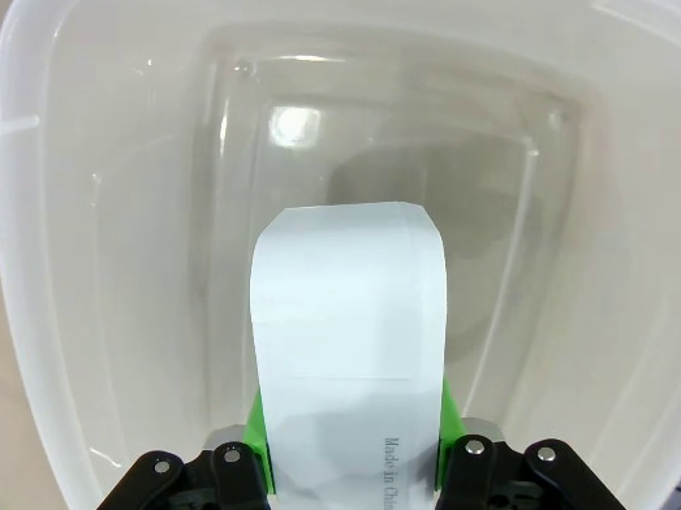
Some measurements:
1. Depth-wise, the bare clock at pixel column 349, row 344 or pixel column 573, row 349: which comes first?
bare clock at pixel column 349, row 344
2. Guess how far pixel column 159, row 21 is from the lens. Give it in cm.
18.3
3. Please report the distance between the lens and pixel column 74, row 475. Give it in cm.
15.3
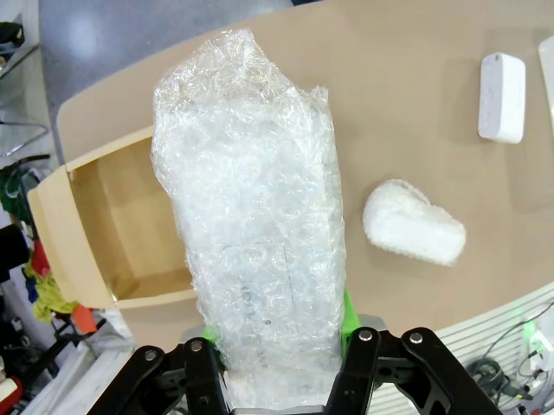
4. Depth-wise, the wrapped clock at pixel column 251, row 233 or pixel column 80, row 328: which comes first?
wrapped clock at pixel column 251, row 233
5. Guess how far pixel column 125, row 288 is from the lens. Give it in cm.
48.1
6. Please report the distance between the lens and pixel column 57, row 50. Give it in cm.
127.7
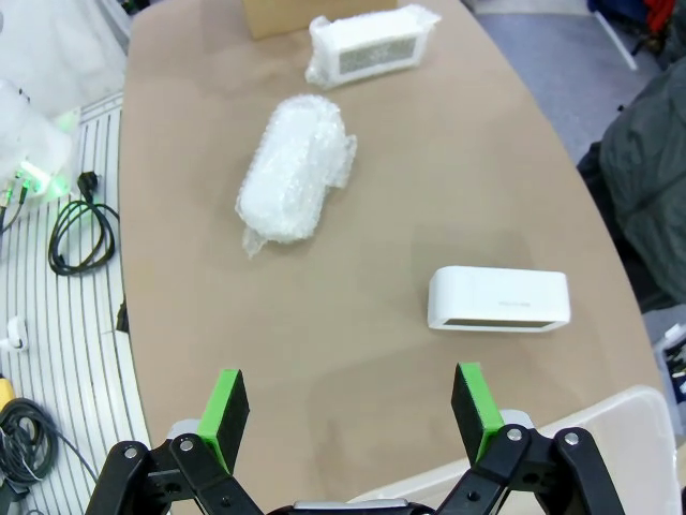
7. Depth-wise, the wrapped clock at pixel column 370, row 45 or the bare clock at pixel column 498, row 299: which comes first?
bare clock
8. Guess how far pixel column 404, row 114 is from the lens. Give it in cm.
48.4
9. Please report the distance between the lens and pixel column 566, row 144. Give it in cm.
154.4
